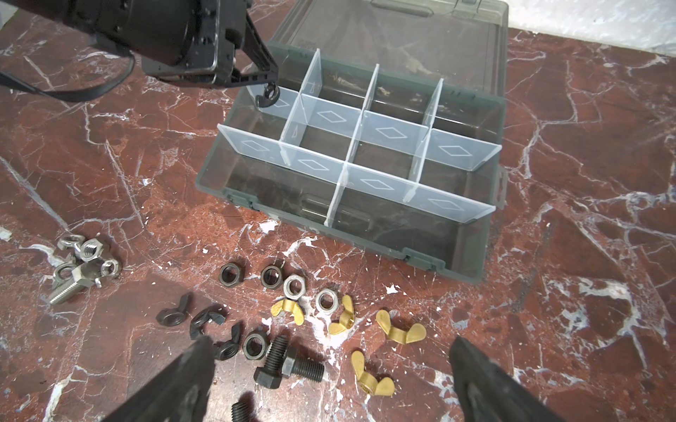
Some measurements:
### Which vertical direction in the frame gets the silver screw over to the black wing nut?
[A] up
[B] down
[A]

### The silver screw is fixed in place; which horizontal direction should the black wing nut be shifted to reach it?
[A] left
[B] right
[A]

